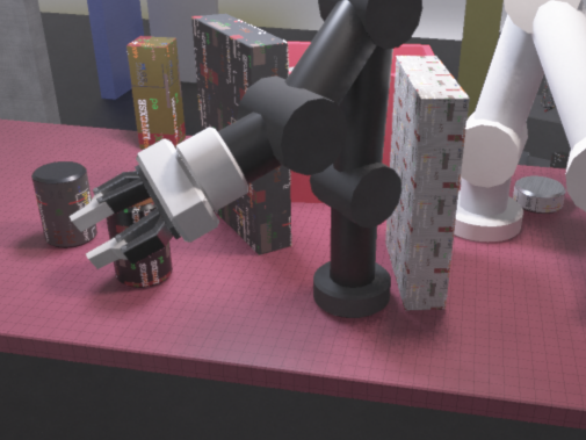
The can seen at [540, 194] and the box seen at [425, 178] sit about 40.3 centimetres from each other.
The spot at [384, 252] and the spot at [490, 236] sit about 16.6 centimetres from each other.
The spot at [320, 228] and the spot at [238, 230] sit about 12.9 centimetres from each other.
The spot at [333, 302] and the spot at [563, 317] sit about 30.1 centimetres from each other.
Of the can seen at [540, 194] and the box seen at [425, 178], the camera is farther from the can.
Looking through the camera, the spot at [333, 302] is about 88.6 centimetres away.
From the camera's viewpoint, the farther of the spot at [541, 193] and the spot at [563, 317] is the spot at [541, 193].
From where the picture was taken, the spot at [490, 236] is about 105.3 centimetres away.
